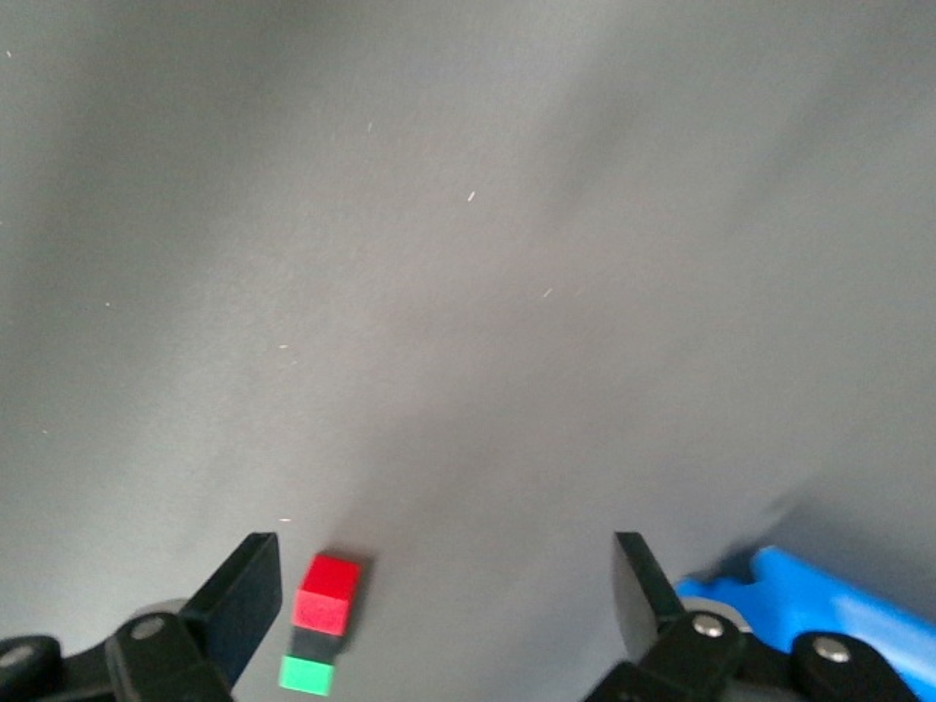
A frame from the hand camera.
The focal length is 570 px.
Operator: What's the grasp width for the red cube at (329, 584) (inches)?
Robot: 1.4
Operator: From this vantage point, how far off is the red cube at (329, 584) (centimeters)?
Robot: 37.9
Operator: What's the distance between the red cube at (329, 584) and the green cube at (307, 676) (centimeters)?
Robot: 8.6
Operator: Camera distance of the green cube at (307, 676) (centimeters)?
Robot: 40.6
